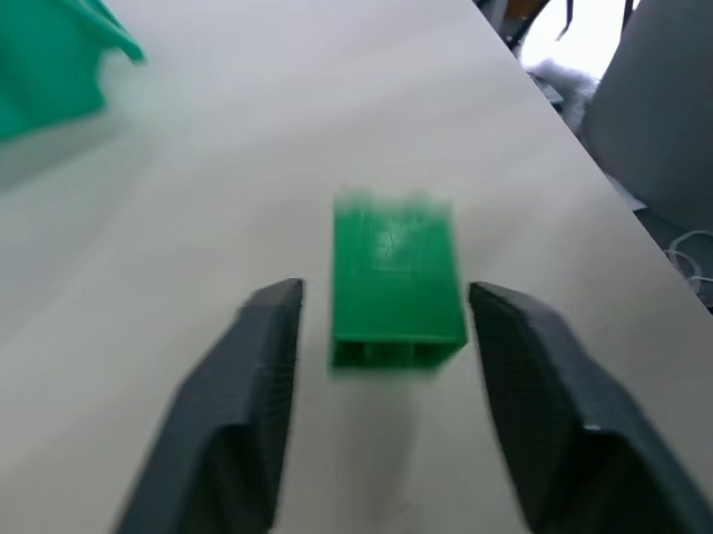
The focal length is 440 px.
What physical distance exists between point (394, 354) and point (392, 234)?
2.9 centimetres

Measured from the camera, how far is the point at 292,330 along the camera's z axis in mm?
86

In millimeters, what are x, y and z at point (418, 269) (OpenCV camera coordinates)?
(15, 0, 105)

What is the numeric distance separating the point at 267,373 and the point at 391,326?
0.04 meters

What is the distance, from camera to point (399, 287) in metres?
0.10

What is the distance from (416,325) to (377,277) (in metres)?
0.01

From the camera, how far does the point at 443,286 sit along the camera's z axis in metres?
0.10

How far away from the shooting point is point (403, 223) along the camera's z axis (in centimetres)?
11.0

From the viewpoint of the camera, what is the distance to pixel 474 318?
10.4 centimetres

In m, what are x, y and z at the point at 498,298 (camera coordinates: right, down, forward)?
(0.030, 0.006, 0.092)

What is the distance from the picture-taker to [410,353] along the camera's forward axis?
3.95 inches

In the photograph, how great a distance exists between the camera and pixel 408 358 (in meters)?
0.10

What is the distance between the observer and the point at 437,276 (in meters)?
0.10

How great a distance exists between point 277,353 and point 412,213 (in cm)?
5.4

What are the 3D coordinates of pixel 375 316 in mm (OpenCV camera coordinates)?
(4, 11, 99)

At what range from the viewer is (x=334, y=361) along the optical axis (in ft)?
0.34
